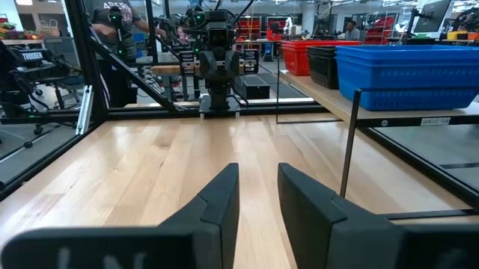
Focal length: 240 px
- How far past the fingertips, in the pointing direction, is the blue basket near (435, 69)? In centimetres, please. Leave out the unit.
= 19.3
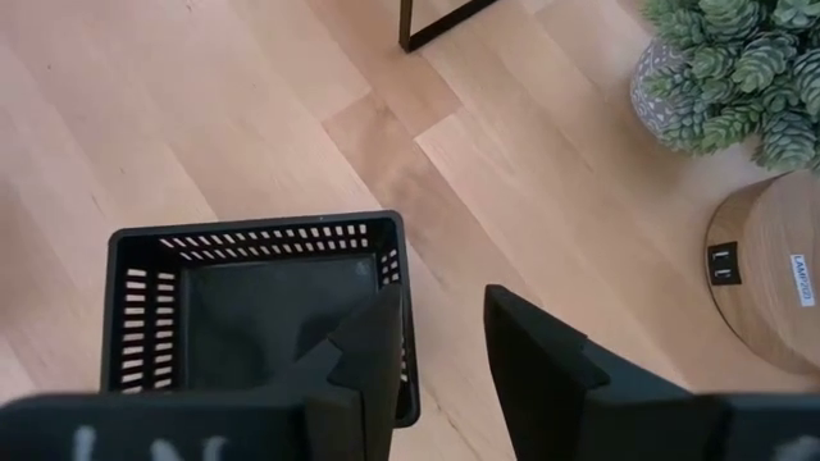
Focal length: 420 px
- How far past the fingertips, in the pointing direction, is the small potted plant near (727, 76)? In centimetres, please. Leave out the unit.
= 14.5
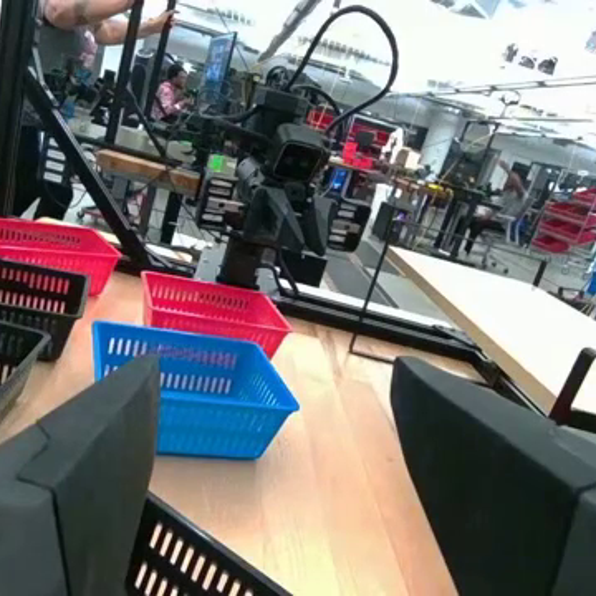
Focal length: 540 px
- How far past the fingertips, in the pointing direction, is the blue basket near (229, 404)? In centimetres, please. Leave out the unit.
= 24.6
